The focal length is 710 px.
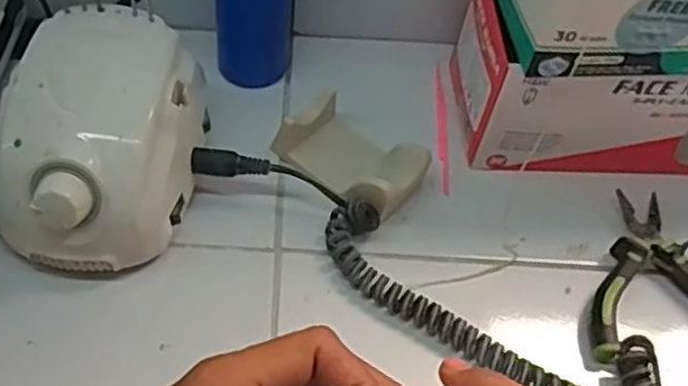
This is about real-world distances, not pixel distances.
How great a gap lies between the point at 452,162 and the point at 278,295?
15.2 cm

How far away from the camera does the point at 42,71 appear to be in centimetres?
37.7

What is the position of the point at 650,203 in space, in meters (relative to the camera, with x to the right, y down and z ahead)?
(0.184, 0.007, 0.456)

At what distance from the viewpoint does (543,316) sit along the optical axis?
415mm

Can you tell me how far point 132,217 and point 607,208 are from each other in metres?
0.289

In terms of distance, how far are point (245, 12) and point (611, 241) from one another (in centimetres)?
26.5

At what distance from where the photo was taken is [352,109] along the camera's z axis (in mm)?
491

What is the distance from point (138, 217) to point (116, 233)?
0.015 metres

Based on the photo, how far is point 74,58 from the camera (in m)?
0.382

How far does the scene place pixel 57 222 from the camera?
1.152 feet

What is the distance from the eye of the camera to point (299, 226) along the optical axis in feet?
1.445

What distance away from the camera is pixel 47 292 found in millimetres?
388

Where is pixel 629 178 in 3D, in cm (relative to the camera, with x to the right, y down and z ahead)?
(17.8, -0.8, 47.4)

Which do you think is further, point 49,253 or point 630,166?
point 630,166

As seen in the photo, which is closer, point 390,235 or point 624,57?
point 624,57

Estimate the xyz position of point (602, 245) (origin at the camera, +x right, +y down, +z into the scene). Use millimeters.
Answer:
(152, 32, 443)

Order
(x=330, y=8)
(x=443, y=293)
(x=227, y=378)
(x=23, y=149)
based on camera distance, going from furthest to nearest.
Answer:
(x=330, y=8) → (x=443, y=293) → (x=23, y=149) → (x=227, y=378)

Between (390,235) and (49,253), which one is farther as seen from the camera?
(390,235)

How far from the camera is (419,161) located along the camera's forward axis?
1.417 ft

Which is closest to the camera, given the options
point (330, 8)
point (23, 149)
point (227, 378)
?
point (227, 378)

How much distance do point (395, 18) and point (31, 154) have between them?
578 millimetres

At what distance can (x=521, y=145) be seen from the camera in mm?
449

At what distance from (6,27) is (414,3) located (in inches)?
20.70
